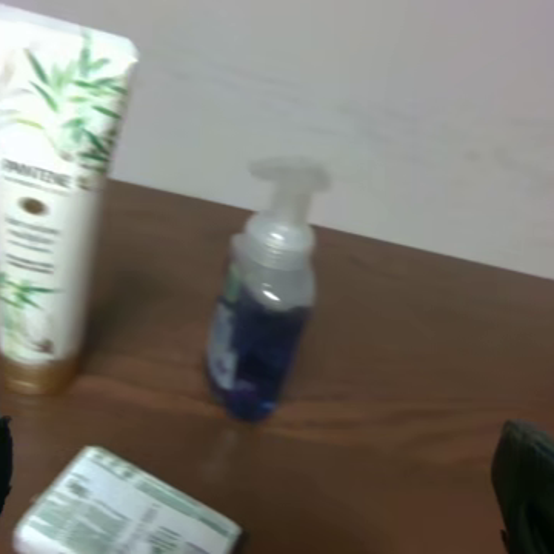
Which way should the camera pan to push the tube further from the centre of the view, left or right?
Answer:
Right.
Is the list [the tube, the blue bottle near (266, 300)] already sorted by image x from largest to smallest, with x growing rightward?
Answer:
No.
